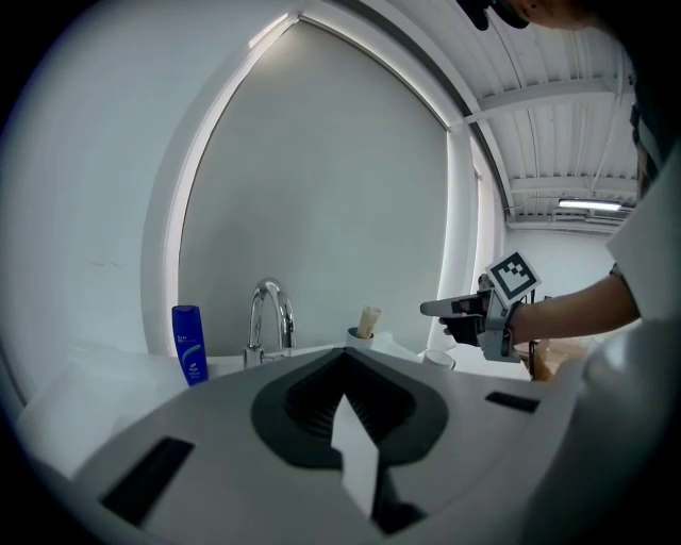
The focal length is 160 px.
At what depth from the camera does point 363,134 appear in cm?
59.5

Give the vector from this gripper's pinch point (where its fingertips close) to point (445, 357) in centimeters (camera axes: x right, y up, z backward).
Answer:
(29.3, -19.2, -27.4)

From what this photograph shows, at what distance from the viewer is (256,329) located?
10.92 inches

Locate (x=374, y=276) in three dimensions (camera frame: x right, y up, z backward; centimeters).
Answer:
(14.9, -1.7, -71.8)

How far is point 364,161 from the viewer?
2.017 ft

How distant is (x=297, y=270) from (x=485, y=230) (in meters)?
2.227

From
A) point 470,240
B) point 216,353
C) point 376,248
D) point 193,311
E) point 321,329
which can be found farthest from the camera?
point 470,240

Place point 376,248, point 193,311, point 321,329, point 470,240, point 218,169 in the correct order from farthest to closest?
point 470,240 → point 376,248 → point 321,329 → point 218,169 → point 193,311

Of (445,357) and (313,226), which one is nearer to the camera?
(445,357)

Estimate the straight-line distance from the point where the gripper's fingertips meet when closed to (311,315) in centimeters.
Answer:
49.2

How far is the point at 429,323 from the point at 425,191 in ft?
3.072

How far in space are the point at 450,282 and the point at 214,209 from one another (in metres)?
1.404

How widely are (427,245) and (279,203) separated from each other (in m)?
0.879

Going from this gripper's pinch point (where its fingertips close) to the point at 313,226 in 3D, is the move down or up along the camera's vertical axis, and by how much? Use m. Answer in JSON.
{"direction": "up", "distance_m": 0.214}

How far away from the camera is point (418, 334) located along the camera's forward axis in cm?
103.3

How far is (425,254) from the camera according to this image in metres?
0.937

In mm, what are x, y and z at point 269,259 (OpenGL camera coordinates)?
(-223, 42, -477)

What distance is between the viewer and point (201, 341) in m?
0.225

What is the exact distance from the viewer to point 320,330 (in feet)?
1.989

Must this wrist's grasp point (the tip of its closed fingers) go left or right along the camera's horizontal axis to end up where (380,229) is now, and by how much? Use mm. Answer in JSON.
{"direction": "right", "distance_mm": 171}

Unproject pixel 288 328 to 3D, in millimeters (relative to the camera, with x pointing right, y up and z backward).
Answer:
(-66, -71, -191)

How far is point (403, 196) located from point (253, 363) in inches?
36.30

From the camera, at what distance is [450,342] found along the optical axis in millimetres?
1031

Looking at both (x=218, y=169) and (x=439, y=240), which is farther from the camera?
(x=439, y=240)

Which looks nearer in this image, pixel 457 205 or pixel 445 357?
pixel 445 357

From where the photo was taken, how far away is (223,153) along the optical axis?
352mm

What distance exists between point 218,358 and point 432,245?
46.79 inches
